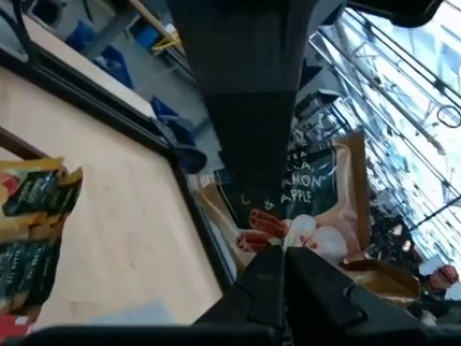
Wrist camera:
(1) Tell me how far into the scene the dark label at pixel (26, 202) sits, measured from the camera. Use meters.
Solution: 0.239 meters.
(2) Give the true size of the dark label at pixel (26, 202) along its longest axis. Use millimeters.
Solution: 40 millimeters.
